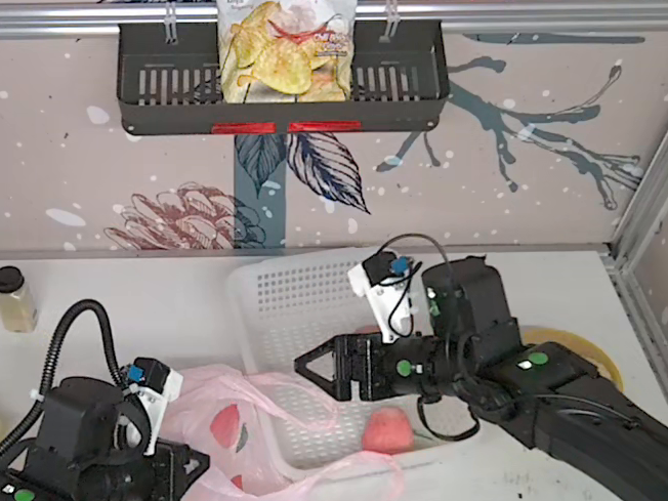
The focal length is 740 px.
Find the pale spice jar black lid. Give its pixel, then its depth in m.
(8, 280), 1.068 m
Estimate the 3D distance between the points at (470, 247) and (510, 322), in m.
0.631
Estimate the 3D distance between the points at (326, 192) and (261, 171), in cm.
11.3
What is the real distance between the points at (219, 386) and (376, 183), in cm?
51.0
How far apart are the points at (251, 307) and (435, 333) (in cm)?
44.7
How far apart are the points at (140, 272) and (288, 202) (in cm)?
27.2
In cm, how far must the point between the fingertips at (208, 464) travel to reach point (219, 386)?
10.2
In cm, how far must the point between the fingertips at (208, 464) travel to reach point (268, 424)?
12.4
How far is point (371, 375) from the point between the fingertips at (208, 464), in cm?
21.0
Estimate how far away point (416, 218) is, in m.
1.246
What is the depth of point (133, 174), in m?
1.182
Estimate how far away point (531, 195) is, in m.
1.225
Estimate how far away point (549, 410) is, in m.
0.581
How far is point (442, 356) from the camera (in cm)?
69.1
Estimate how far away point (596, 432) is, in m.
0.545
